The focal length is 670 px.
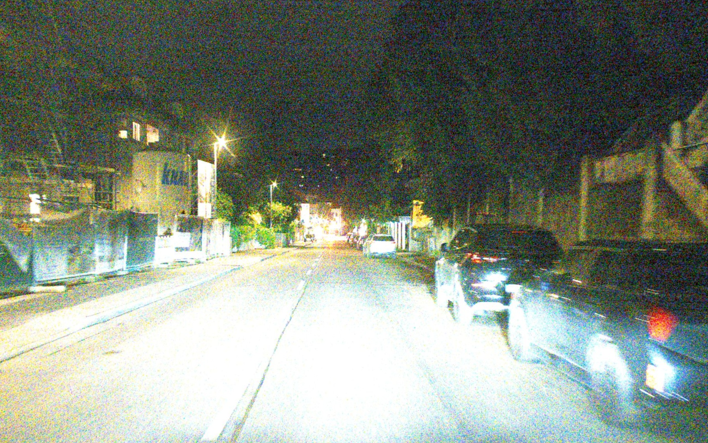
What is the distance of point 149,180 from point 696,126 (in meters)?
21.6

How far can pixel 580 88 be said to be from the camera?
50.9 ft

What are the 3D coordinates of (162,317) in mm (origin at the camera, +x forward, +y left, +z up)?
(12017, 3457, -1645)

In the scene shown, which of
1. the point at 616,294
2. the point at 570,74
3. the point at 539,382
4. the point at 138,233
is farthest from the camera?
the point at 138,233

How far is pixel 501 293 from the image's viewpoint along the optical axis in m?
10.2

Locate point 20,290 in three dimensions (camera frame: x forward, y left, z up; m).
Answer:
(14.35, 7.21, -1.41)

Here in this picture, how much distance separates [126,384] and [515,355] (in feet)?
14.7

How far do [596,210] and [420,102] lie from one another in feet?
33.3

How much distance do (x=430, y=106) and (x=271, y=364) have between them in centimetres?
1781

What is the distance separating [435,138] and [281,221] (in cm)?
4649

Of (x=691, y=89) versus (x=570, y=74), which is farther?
(x=691, y=89)

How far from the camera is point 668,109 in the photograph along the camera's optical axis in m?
17.7

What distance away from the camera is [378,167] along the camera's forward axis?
7160cm

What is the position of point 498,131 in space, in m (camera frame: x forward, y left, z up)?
(18.82, -4.07, 2.41)

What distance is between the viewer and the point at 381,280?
2083cm

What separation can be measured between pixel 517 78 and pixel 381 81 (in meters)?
28.9

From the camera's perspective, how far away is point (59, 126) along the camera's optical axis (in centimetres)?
2446

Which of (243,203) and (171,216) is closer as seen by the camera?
(171,216)

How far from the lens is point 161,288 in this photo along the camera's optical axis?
1671 centimetres

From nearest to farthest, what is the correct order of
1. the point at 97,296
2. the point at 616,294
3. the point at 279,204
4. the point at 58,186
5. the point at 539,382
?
1. the point at 616,294
2. the point at 539,382
3. the point at 97,296
4. the point at 58,186
5. the point at 279,204

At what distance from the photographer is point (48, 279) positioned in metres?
15.1

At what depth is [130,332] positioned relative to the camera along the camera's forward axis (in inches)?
400

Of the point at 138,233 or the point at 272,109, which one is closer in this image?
the point at 138,233
